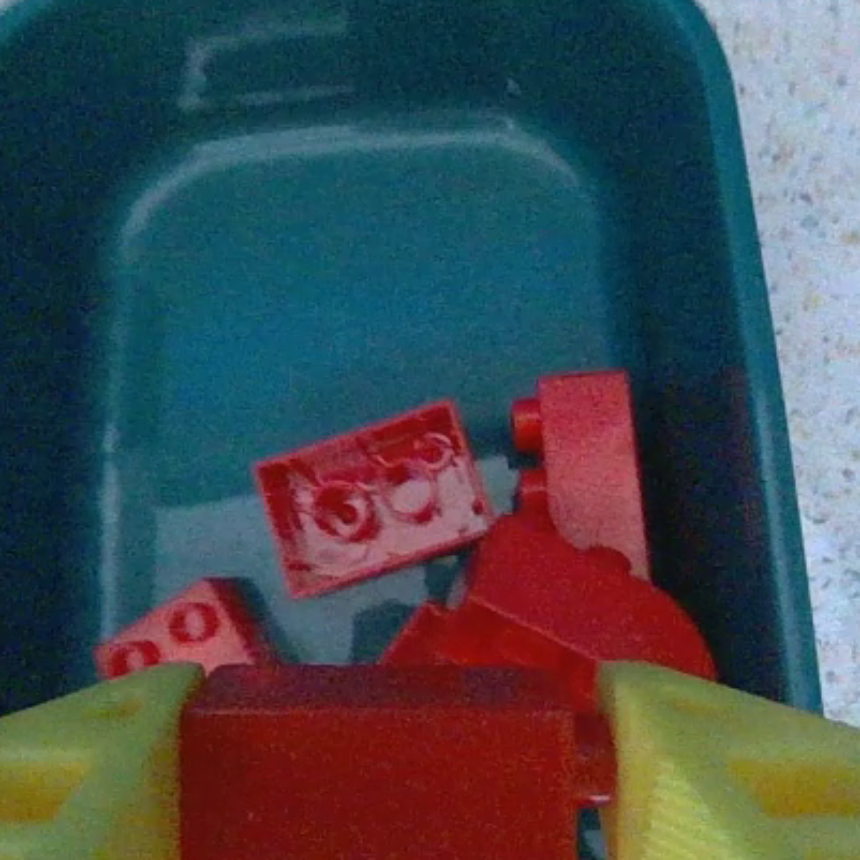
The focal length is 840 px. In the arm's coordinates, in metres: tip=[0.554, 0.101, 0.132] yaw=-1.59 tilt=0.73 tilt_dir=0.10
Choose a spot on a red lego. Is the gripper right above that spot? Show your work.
Red lego: at (380, 773)
Spot straight below the gripper: (399, 704)
Error right in the picture ≈ -0.001 m
Error up in the picture ≈ -0.005 m
Picture right, in the arm's axes = (cos(yaw), sin(yaw)) = (cos(-1.59), sin(-1.59)) = (-0.019, -1.000)
Picture up, in the arm's axes = (-sin(yaw), cos(yaw)) = (1.000, -0.019)
Move = error right * picture right + error up * picture up = -0.001 * (-0.019, -1.000) + (-0.005) * (1.000, -0.019) = (-0.005, 0.001) m
Target = tip + move = (0.554, 0.101) + (-0.005, 0.001) = (0.549, 0.102) m
Distance to move = sqrt((-0.005)^2 + 0.001^2) = 0.005 m
Lined up (within 0.02 m)? 0.005 < 0.02, so yes
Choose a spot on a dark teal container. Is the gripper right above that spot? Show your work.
Dark teal container: at (344, 127)
Spot straight below the gripper: (399, 704)
Error right in the picture ≈ -0.024 m
Error up in the picture ≈ 0.138 m
Picture right, in the arm's axes = (cos(yaw), sin(yaw)) = (cos(-1.59), sin(-1.59)) = (-0.019, -1.000)
Picture up, in the arm's axes = (-sin(yaw), cos(yaw)) = (1.000, -0.019)
Move = error right * picture right + error up * picture up = -0.024 * (-0.019, -1.000) + 0.138 * (1.000, -0.019) = (0.138, 0.021) m
Target = tip + move = (0.554, 0.101) + (0.138, 0.021) = (0.692, 0.122) m
Distance to move = sqrt(0.138^2 + 0.021^2) = 0.140 m
Lined up (within 0.02 m)? 0.140 >= 0.02, so no
